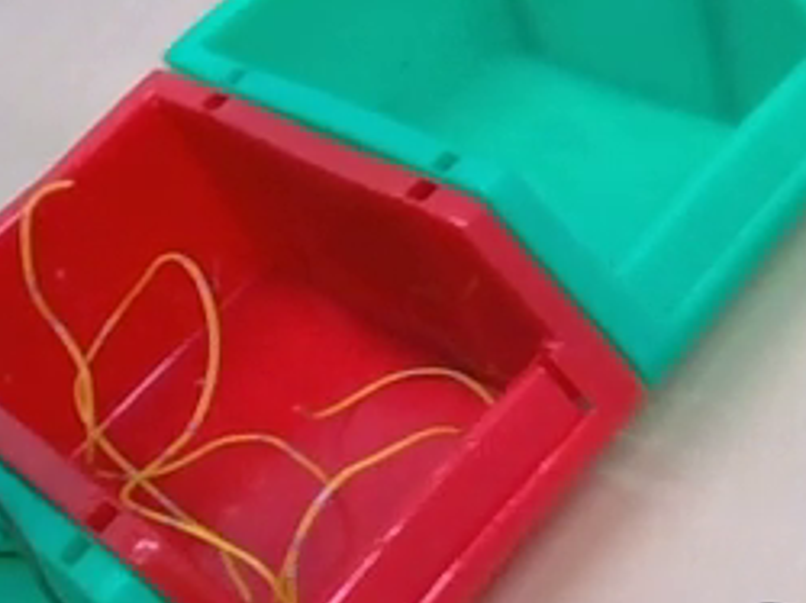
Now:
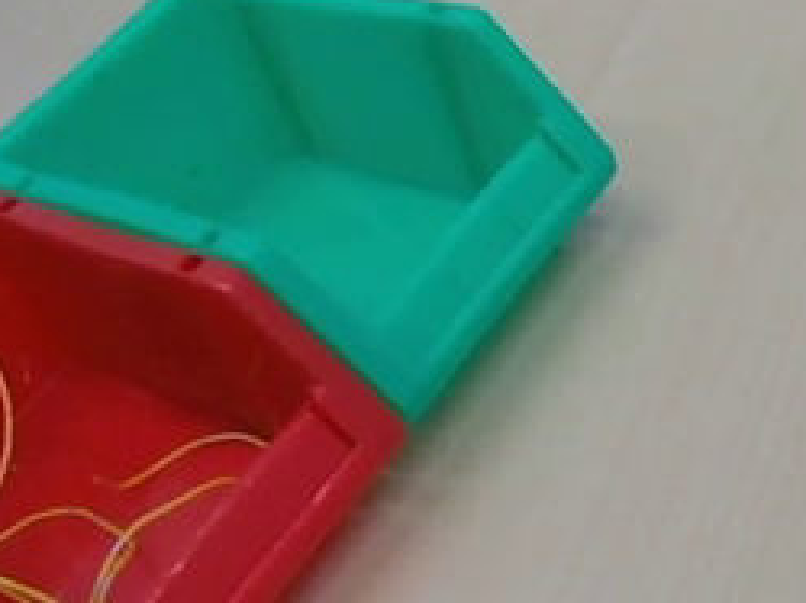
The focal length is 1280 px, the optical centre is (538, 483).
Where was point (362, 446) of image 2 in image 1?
[597, 410]
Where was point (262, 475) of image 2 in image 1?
[487, 436]
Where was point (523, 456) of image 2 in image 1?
[766, 427]
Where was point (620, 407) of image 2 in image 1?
out of view
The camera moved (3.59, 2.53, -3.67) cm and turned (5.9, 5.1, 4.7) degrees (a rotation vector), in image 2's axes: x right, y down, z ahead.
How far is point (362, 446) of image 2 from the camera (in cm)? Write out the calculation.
Match in image 1: (597, 410)
Lens distortion: small
With the camera's turn undone = (597, 410) rotated by (-5.9, -5.1, -4.7) degrees = (482, 542)
Disparity in x = 482 - 362 = 120 px
Pixels from centre = 482 - 538 = -56 px
Depth = (focal length × move right - pixels from centre × move ahead) / disparity = (1280 × 3.59 - (-56) × (-3.67)) / 120 = (4595.2 - 205.52) / 120 = 4389.68 / 120 = 36.6 cm
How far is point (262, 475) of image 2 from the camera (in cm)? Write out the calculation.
Match in image 1: (487, 436)
Lens distortion: small
With the camera's turn undone = (487, 436) rotated by (-5.9, -5.1, -4.7) degrees = (374, 577)
Disparity in x = 374 - 262 = 112 px
Pixels from centre = 374 - 538 = -164 px
Depth = (focal length × move right - pixels from centre × move ahead) / disparity = (1280 × 3.59 - (-164) × (-3.67)) / 112 = (4595.2 - 601.88) / 112 = 3993.32 / 112 = 35.7 cm
